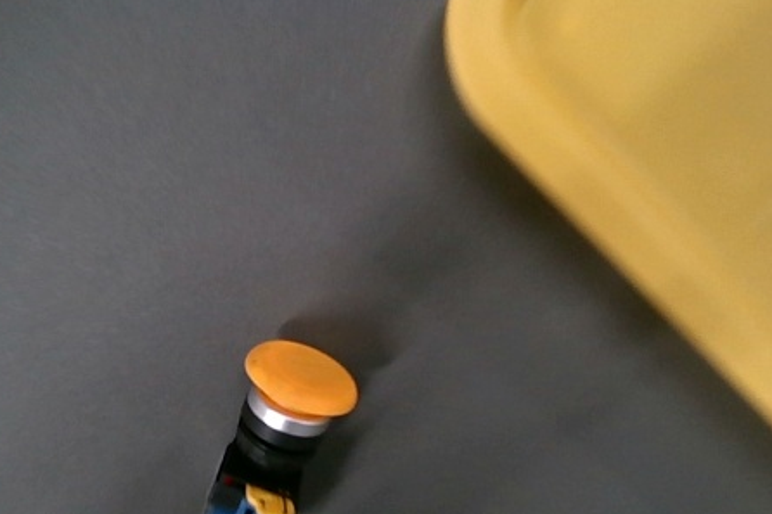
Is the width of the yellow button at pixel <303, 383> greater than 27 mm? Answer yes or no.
yes
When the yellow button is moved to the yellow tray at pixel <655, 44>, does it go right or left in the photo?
right
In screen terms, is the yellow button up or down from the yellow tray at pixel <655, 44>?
down
